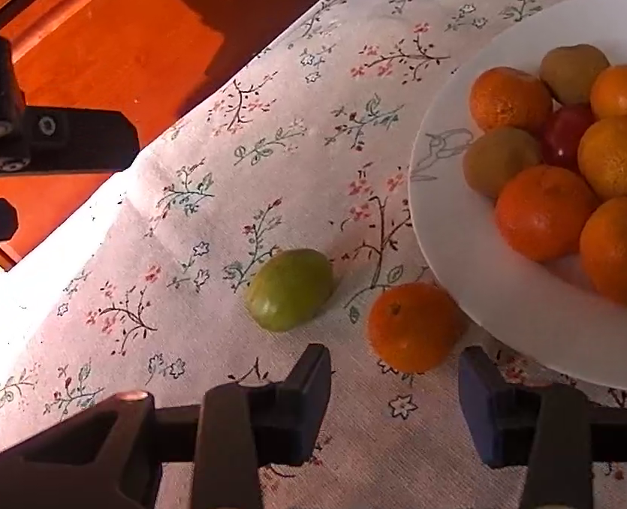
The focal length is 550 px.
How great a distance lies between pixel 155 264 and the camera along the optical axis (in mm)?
285

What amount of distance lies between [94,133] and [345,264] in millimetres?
115

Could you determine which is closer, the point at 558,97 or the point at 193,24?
the point at 558,97

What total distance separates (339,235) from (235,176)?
90mm

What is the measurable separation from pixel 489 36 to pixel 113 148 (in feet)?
0.69

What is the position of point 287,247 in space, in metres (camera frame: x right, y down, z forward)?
(-0.011, -0.003, 0.248)

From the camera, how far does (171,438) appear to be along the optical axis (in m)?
0.09

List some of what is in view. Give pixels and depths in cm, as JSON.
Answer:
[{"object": "flowered cloth", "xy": [263, 142], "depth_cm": 31.0}, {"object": "loose orange", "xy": [413, 326], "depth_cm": 16.7}, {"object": "loose green fruit", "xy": [289, 288], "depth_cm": 20.6}]

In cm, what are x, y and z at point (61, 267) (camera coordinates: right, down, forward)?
(-16.1, 1.0, 33.1)

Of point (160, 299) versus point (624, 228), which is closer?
point (624, 228)

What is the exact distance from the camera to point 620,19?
0.712ft

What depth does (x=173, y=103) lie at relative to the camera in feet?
1.23

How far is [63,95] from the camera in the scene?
13.17 inches

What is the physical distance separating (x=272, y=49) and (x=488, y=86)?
211 mm

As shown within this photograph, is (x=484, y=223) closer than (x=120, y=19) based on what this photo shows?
Yes

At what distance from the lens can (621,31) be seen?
0.705 feet

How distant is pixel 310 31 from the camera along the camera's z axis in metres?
0.36

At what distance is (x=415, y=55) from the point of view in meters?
0.29
